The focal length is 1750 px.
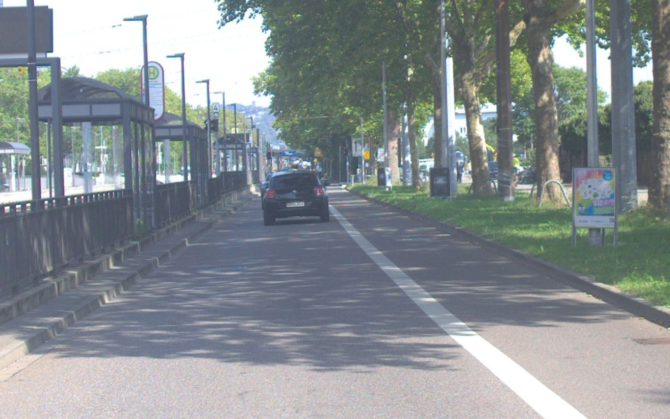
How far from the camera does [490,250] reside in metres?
29.0

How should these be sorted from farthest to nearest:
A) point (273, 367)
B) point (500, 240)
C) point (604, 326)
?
point (500, 240)
point (604, 326)
point (273, 367)

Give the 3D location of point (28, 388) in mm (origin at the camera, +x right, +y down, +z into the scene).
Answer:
(-2212, 1280, 12626)

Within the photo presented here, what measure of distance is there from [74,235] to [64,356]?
6861mm

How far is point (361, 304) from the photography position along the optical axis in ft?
63.9

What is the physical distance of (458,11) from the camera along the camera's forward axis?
60.3m

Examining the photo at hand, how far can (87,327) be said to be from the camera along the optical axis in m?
17.8

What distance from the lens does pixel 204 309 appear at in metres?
19.9

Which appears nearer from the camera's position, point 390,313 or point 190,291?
point 390,313

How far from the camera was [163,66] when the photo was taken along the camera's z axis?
135 ft

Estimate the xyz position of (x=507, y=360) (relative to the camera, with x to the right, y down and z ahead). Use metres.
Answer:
(1.35, 1.17, 13.74)

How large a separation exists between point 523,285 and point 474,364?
812cm

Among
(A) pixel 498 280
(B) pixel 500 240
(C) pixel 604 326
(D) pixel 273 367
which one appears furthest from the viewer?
(B) pixel 500 240

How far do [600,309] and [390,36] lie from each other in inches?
2146

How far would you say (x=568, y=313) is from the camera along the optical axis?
57.5 feet

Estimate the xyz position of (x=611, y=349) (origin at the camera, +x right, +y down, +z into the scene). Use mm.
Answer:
(2275, 1143, 14411)

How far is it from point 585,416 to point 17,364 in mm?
4990

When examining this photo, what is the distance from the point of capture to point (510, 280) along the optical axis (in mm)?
22375

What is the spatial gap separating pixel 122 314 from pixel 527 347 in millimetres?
6350

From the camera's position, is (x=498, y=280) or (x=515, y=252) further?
(x=515, y=252)

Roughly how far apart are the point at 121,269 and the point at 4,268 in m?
8.78

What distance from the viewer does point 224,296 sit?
21659mm

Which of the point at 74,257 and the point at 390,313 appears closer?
the point at 390,313
